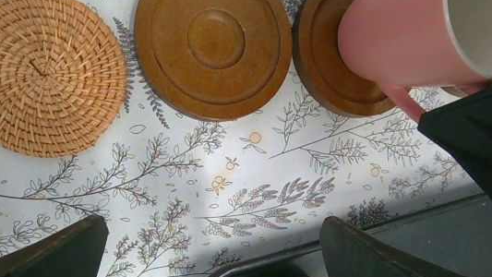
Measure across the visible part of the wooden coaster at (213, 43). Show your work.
Physical span ≈ 10.7 cm
Edges: (135, 37), (291, 37)
Span in the image = 291 - 135 = 156 px
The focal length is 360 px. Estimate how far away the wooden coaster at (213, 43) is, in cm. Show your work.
Depth = focal length * physical span / span in the image = 360 * 10.7 / 156 = 24.7 cm
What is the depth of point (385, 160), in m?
0.29
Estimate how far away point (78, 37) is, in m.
0.22
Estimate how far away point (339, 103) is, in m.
0.27
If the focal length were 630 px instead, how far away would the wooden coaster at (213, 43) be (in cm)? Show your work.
Depth = focal length * physical span / span in the image = 630 * 10.7 / 156 = 43.2 cm
